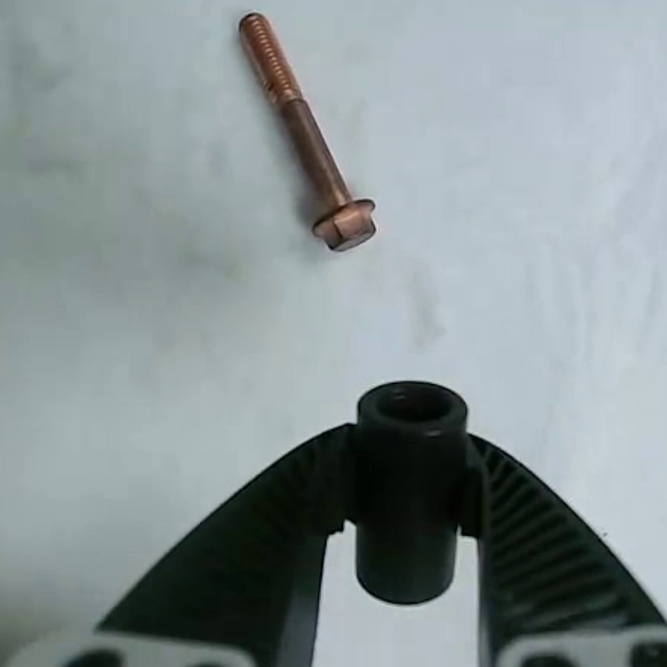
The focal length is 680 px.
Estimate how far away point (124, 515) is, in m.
0.200
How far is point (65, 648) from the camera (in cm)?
7.5
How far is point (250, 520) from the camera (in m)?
0.105
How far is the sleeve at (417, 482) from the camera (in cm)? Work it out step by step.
Actual size: about 4.3 cm
Edge pixels: (417, 381), (417, 604)
Size in pixels = 604 - 381 = 223 px
Distance = focal length * actual size / size in pixels = 680 * 4.3 / 223 = 13.1 cm
